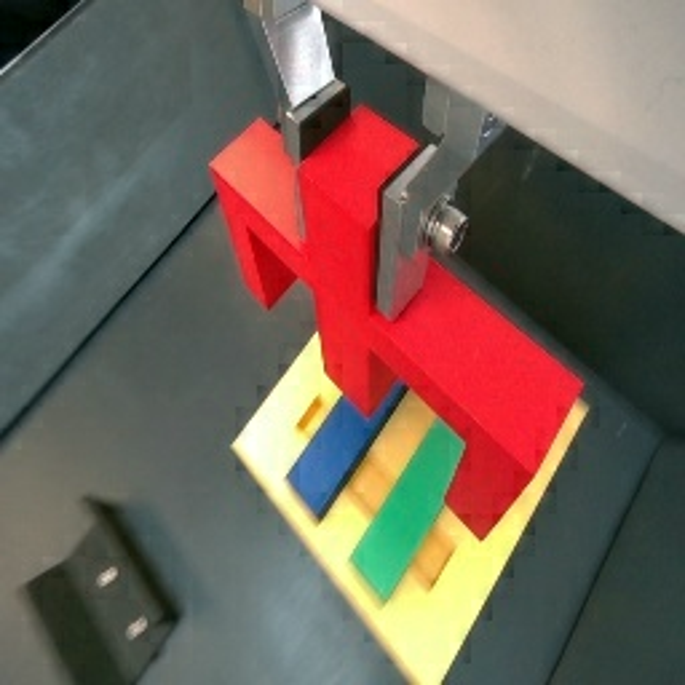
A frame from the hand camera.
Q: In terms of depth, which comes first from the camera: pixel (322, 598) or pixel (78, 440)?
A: pixel (322, 598)
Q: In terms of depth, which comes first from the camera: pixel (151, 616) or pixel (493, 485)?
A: pixel (493, 485)
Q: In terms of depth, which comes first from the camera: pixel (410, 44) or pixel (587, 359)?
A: pixel (410, 44)
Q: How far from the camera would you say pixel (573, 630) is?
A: around 370 millimeters
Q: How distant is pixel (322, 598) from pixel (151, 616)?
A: around 152 millimeters
